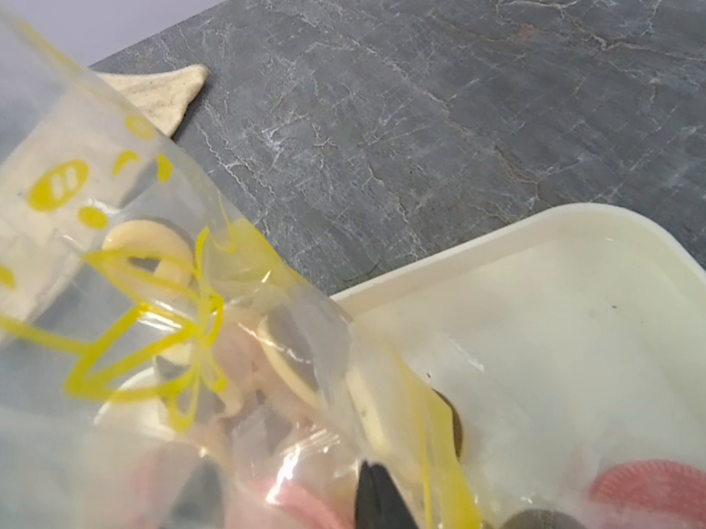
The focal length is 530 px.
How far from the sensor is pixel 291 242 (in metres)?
0.272

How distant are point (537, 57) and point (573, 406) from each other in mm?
193

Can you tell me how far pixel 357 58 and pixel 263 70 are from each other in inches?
2.91

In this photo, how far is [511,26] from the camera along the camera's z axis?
0.330 meters

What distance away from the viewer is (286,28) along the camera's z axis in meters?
0.404

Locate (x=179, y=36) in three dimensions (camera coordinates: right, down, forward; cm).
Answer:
(-16.0, -19.5, 45.2)

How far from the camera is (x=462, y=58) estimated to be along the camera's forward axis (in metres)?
0.323

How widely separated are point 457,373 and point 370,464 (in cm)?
12.7

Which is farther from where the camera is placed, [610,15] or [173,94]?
[173,94]

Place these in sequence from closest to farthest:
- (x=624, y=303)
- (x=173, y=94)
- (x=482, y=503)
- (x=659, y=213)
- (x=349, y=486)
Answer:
(x=349, y=486)
(x=482, y=503)
(x=624, y=303)
(x=659, y=213)
(x=173, y=94)

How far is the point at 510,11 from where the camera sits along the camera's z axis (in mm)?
339

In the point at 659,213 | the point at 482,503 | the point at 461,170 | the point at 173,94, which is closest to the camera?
the point at 482,503

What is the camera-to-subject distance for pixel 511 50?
316mm

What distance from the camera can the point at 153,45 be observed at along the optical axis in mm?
455

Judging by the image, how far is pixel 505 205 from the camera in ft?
0.832

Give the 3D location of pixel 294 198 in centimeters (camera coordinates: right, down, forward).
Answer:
(-3.4, -3.5, 29.0)

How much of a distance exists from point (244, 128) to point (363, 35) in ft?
0.351

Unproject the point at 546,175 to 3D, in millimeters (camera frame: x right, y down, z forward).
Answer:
(87, -40, 258)

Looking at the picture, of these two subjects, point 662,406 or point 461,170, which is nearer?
point 662,406

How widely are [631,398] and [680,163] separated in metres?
0.109

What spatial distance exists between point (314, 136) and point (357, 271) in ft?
0.333

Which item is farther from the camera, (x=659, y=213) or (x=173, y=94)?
(x=173, y=94)

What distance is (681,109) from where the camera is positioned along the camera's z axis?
26.1 cm
